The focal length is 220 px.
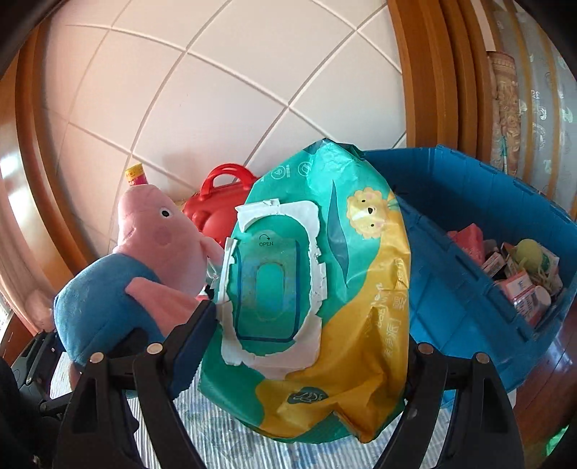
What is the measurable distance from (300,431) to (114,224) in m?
1.03

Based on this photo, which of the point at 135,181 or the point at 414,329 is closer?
the point at 414,329

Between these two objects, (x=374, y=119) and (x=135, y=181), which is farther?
(x=374, y=119)

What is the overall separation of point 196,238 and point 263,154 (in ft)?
2.02

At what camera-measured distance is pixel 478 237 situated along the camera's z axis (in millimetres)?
366

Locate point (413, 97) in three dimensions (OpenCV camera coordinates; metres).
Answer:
(0.430, -0.502, 0.549)

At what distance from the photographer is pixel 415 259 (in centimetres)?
20.6

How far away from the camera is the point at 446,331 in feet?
0.53

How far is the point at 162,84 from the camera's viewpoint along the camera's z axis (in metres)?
0.51

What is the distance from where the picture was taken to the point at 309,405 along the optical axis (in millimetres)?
70

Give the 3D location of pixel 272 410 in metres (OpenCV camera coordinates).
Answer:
(-0.007, 0.071, 0.076)

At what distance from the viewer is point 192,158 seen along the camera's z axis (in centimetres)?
68.4

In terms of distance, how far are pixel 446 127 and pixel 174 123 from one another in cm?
96.4

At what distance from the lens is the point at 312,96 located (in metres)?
0.63

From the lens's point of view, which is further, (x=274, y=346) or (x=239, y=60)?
(x=239, y=60)

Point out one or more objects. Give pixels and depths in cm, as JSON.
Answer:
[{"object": "crinkled green-and-yellow plastic wipes pack", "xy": [317, 289], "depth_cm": 9.2}]

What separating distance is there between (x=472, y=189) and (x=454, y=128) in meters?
0.35

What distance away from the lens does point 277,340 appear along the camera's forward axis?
8.9 cm
